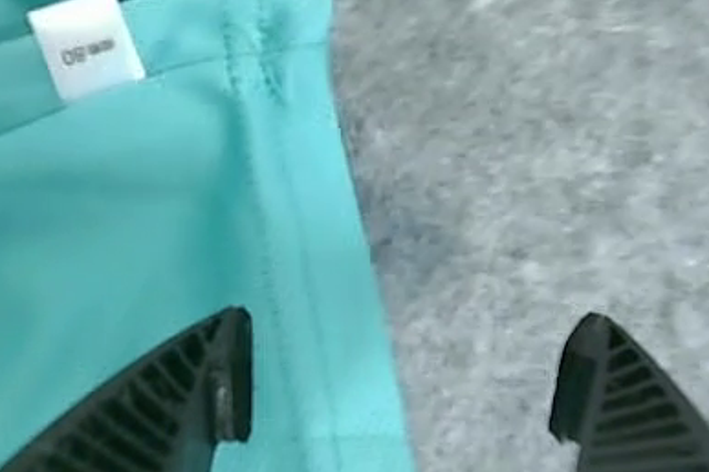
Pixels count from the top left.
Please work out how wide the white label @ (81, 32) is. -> About 1.6 cm.
